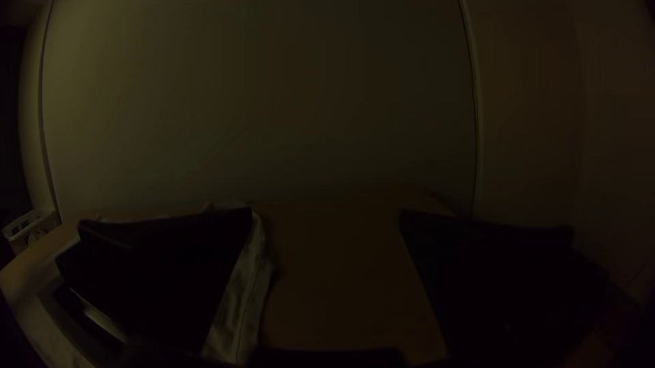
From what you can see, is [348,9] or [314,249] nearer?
[314,249]

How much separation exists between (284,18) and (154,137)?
0.481 m

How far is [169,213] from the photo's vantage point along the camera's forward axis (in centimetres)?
55.0

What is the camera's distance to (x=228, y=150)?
1.848 ft

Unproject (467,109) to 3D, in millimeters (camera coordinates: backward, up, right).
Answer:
(-611, 141, 430)

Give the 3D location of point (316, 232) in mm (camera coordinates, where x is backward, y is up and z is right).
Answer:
(-395, -134, -18)

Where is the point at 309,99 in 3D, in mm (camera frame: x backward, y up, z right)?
(-560, 136, -41)

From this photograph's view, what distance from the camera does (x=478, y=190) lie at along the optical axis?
0.659m

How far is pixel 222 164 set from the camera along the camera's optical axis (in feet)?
1.863

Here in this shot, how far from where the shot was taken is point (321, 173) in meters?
0.597

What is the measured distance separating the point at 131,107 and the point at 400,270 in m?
0.777

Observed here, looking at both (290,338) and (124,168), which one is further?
(124,168)

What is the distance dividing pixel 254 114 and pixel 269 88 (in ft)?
0.243

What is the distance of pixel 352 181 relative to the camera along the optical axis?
0.610m

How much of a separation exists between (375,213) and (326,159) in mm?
209

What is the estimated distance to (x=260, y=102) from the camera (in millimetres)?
549

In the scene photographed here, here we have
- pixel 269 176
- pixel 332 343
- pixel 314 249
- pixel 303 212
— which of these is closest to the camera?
pixel 332 343

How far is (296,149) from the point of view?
1.903 feet

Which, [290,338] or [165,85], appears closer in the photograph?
[290,338]

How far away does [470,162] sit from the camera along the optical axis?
646mm

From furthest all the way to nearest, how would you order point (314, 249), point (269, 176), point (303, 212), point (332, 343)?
point (269, 176) > point (303, 212) > point (314, 249) > point (332, 343)

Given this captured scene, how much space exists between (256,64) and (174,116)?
0.266 meters

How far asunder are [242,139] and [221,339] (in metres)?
0.468
